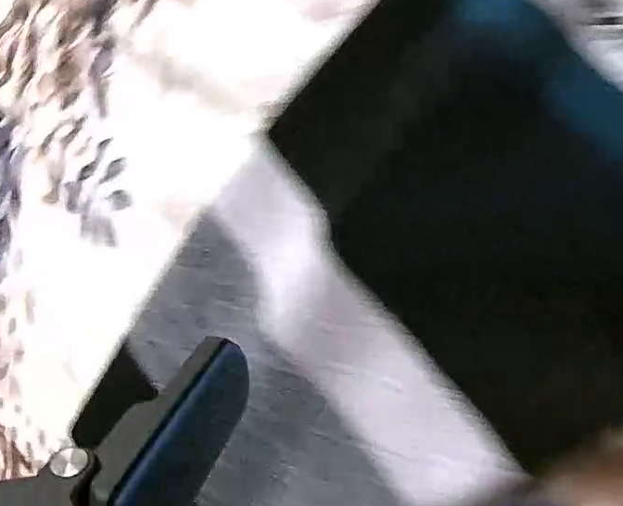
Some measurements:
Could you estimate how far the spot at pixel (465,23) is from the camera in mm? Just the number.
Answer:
147
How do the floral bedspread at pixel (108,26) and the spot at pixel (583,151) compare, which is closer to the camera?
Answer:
spot at pixel (583,151)
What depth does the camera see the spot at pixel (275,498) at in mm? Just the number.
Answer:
173
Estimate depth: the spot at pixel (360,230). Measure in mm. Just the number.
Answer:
158
